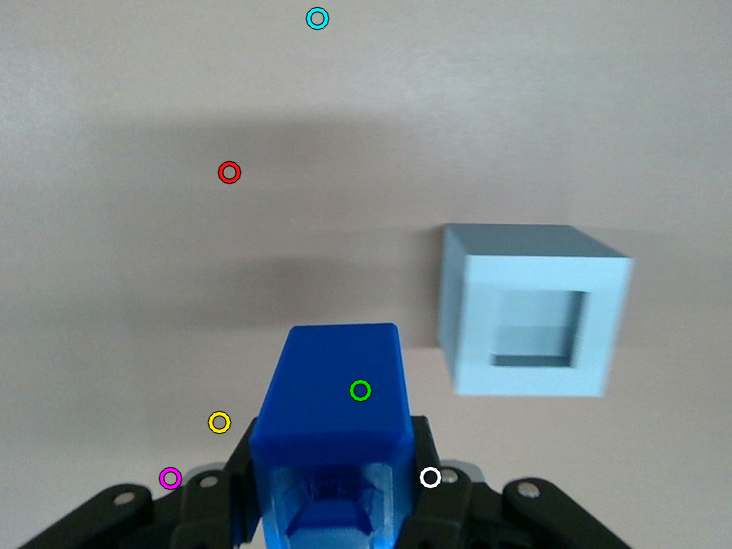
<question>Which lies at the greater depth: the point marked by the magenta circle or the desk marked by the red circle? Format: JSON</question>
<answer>{"value": "point marked by the magenta circle"}</answer>
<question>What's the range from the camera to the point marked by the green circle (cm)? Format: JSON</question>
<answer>{"value_cm": 13.9}</answer>
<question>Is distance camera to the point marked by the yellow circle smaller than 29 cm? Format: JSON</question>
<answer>{"value": false}</answer>
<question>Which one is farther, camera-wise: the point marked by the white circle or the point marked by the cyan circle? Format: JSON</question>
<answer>{"value": "point marked by the cyan circle"}</answer>
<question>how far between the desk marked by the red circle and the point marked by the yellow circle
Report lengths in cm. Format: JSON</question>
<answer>{"value_cm": 21.2}</answer>
